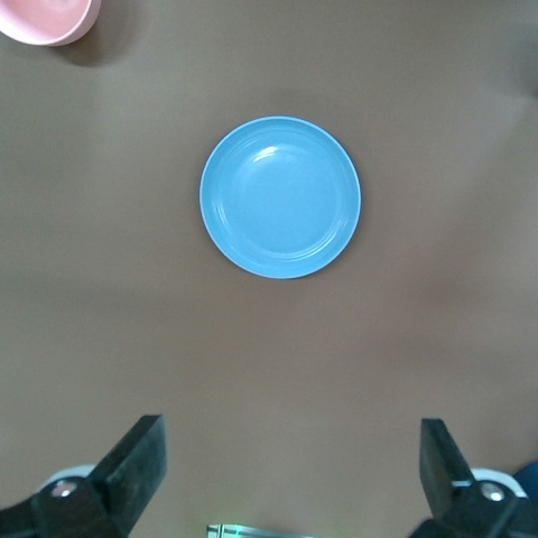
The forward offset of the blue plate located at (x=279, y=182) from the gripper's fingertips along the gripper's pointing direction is 0.40 meters.
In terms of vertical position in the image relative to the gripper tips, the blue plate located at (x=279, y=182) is further up.
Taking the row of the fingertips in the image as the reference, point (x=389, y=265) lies above it.
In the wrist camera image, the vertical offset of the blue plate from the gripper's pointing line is 0.13 meters up.
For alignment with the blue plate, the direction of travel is left.
